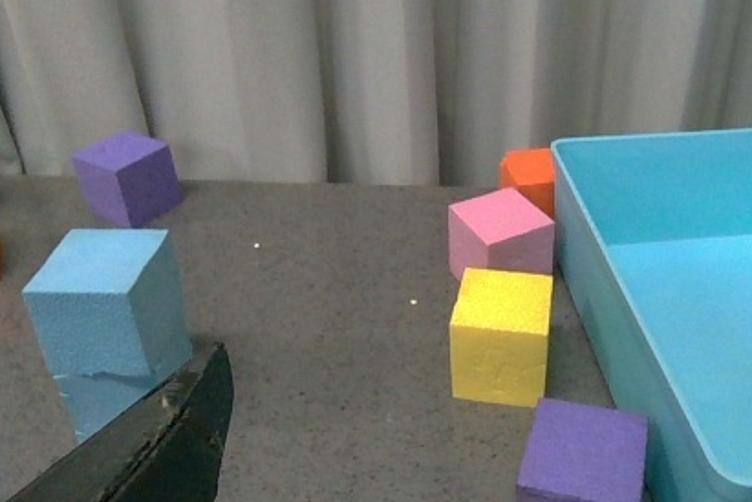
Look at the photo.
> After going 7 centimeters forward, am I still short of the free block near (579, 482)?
Yes
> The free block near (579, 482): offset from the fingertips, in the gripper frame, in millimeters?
Right by 49 millimeters, then down by 216 millimeters, then forward by 153 millimeters
